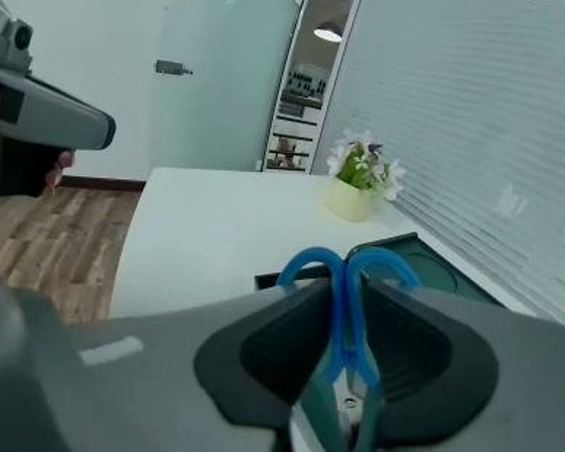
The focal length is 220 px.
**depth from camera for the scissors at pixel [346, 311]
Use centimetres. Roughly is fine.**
Its depth is about 11 cm.

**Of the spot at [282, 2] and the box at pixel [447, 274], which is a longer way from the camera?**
The spot at [282, 2] is further away.

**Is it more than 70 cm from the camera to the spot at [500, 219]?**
No

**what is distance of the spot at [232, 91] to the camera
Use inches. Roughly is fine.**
Estimated at 57 in.

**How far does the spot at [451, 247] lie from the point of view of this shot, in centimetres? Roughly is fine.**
Looks like 44 cm.

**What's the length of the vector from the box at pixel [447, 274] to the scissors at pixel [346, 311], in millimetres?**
My estimate is 244 mm.

